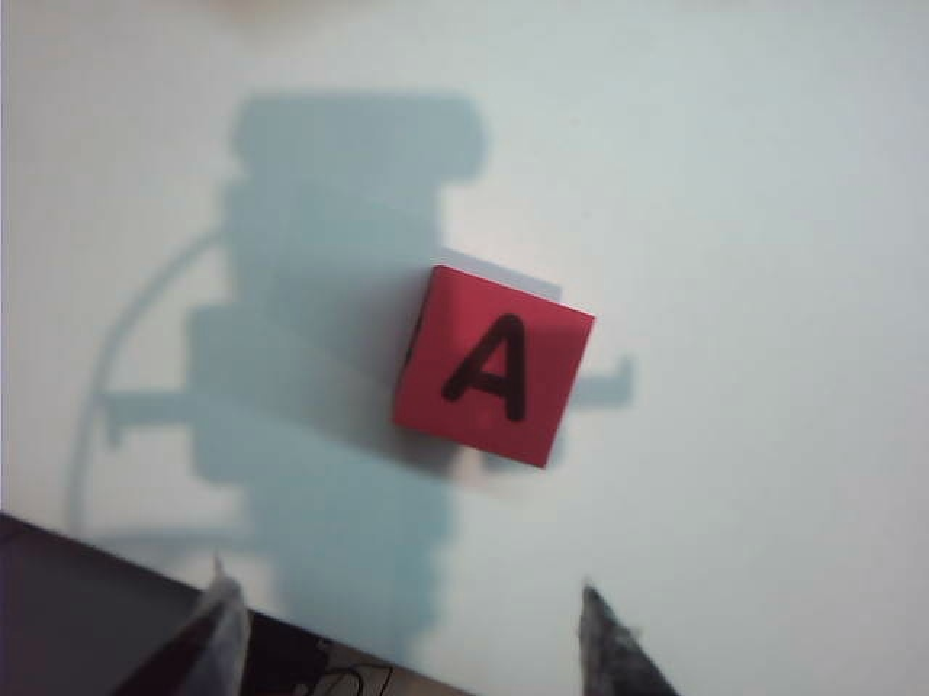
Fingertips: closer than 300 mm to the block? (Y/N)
Y

